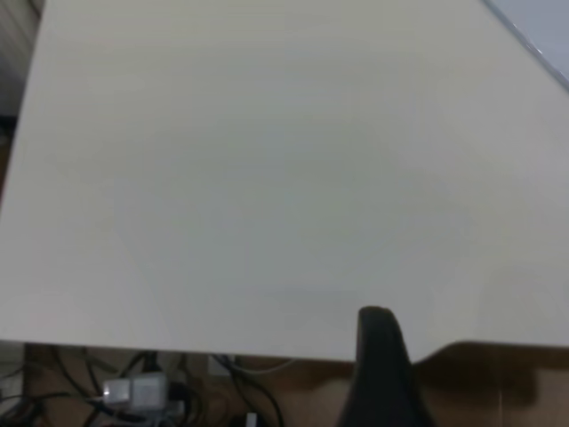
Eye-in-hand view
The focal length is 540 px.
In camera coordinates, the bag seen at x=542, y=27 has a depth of 58.0 cm.
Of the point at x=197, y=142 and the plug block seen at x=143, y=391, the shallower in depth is the point at x=197, y=142.
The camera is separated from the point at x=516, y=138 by 54.9 cm.
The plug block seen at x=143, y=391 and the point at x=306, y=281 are 72.2 cm apart.
